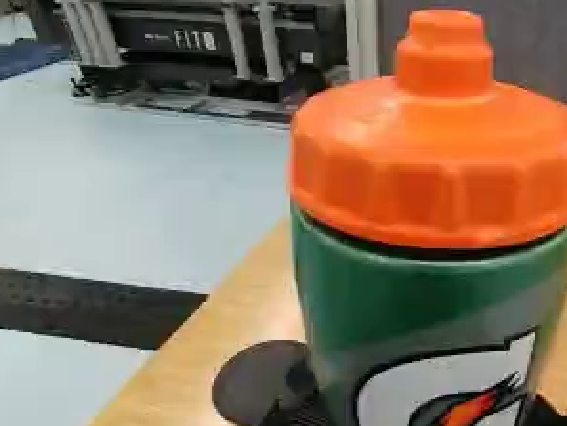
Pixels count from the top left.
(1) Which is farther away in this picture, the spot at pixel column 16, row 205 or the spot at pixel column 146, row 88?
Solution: The spot at pixel column 146, row 88.
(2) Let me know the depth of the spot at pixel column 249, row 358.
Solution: 41 cm.
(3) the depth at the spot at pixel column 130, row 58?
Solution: 321 cm.
